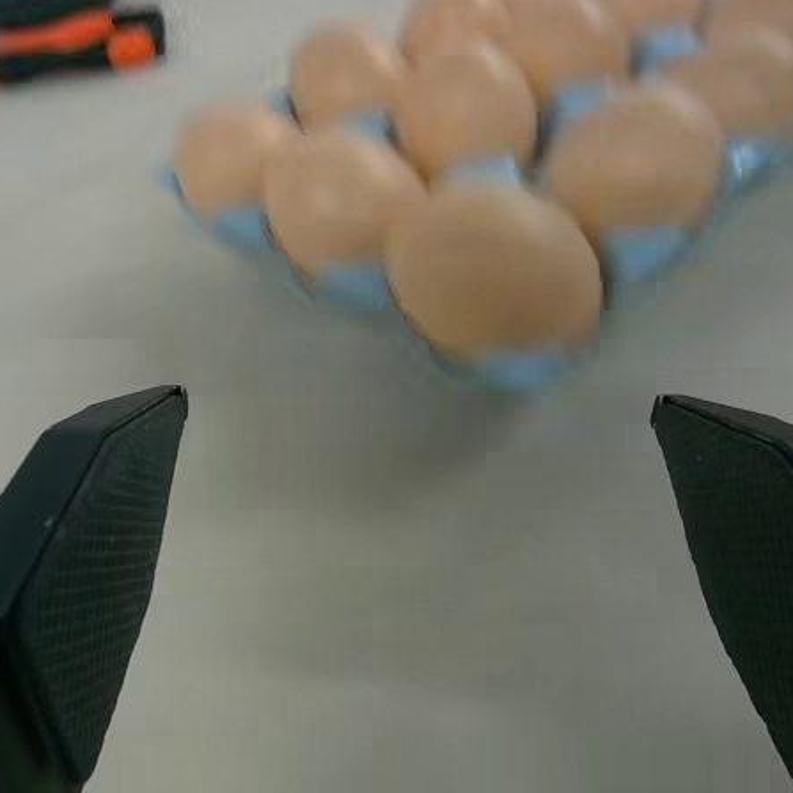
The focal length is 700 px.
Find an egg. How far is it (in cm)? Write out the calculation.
Location: (497, 270)
Endpoints: (390, 281), (593, 255)
Size in the image = √((593 - 390)² + (281 - 255)²) = 205 px
Actual size ≈ 4.4 cm
Distance = focal length · actual size / size in the image = 700 · 4.4 / 205 = 15.0 cm
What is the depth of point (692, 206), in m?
0.16
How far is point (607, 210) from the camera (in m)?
0.16
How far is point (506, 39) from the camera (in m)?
0.22
